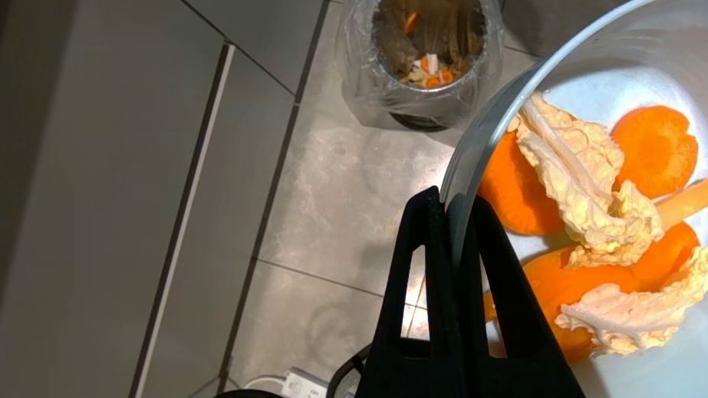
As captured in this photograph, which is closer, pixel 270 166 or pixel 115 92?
pixel 115 92

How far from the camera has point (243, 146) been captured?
33.03 inches

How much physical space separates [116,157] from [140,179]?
5.7cm

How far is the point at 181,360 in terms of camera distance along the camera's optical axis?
0.83 m

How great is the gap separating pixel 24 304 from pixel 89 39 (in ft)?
0.78

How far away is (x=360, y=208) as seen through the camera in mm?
1100

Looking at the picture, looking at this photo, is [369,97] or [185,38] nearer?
[185,38]

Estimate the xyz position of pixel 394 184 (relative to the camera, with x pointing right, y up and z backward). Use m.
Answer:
(0.091, 0.030, -1.091)

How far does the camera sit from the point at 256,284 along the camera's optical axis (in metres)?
1.13

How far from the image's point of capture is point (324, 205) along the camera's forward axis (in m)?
1.11

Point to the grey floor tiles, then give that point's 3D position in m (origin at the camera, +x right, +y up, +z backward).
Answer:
[343,202], at (-0.021, -0.009, -1.107)

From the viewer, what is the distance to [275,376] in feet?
3.68

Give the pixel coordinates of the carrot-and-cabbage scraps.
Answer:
[596,216]

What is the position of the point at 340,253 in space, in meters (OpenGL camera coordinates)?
(-0.028, -0.122, -1.105)

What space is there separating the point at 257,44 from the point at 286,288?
55.3 centimetres

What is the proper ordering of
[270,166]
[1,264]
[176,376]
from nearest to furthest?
[1,264] < [176,376] < [270,166]

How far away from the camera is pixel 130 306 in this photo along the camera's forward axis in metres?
0.63

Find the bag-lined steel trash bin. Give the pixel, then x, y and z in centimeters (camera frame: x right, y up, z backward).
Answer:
(423,41), at (14.2, 31.6, -100.8)

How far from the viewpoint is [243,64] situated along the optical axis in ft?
2.49

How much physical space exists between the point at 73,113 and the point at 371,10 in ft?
1.62
